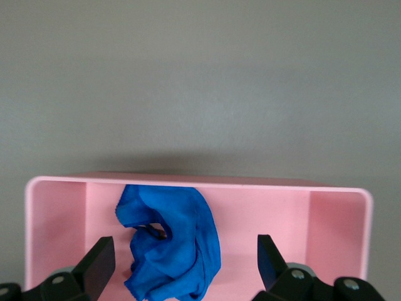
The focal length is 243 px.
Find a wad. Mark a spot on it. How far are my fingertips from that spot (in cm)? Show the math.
Where the fingertips would meet: at (186, 239), depth ~ 16.4 cm
Wad: at (170, 247), depth ~ 29.3 cm
Forward = object depth - fingertip depth = 29.3 - 16.4 = 12.9 cm
Right of the fingertips ~ -2.7 cm
Down from the fingertips ~ 5.7 cm
Straight-line distance = sqrt(forward**2 + right**2 + down**2) = sqrt(12.9**2 + (-2.7)**2 + 5.7**2) = 14.4 cm
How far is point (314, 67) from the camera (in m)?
0.322
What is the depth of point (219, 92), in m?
0.320
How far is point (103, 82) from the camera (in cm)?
31.3
